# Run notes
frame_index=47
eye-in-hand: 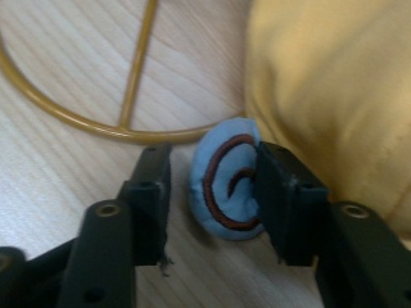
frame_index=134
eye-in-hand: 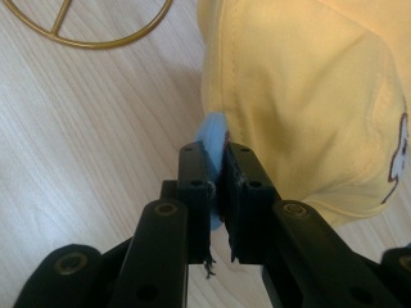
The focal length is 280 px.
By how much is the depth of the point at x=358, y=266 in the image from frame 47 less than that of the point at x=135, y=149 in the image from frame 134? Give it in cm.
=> 19.2 cm
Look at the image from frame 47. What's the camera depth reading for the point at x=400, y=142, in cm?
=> 7.9 cm
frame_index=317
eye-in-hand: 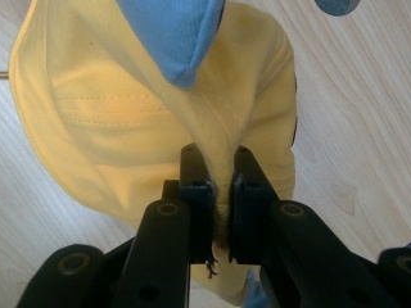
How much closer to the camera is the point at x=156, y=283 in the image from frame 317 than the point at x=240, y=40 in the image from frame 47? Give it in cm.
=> 9.1 cm
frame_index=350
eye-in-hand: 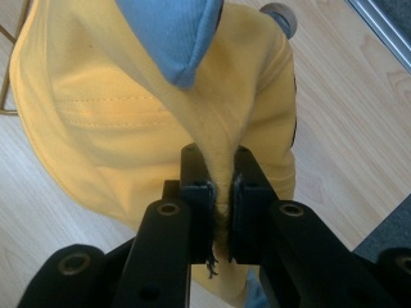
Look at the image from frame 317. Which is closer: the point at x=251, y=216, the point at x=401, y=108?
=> the point at x=251, y=216
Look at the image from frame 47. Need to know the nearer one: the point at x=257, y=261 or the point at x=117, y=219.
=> the point at x=117, y=219
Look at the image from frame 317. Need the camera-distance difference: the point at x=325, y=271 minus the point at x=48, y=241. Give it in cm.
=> -18.3 cm
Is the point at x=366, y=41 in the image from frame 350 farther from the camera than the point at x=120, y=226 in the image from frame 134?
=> yes
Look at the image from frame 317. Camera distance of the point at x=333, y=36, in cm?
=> 26.6 cm
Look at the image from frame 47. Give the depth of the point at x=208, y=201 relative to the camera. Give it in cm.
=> 8.7 cm
